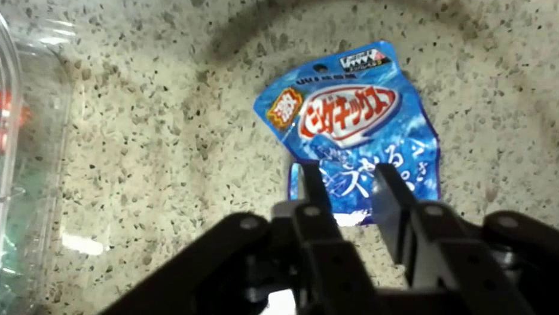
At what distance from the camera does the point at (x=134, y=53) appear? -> The depth of the point at (x=134, y=53) is 23.0cm.
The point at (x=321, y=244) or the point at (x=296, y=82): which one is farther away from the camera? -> For the point at (x=321, y=244) versus the point at (x=296, y=82), the deeper object is the point at (x=296, y=82).
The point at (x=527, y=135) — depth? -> Seen from the camera, the point at (x=527, y=135) lies at a depth of 25.1cm.
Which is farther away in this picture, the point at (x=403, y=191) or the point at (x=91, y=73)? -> Between the point at (x=403, y=191) and the point at (x=91, y=73), the one lying at greater depth is the point at (x=91, y=73).
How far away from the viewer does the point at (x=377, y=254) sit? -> The point at (x=377, y=254) has a depth from the camera of 25.4cm.
